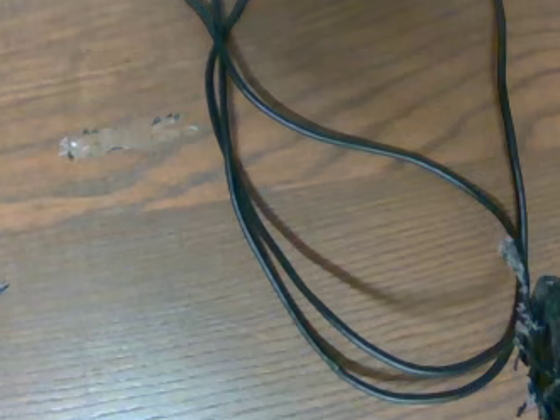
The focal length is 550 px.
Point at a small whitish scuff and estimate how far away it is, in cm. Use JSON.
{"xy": [146, 134], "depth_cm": 32.3}
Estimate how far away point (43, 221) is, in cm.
31.5
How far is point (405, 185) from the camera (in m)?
0.309
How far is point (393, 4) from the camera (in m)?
0.334
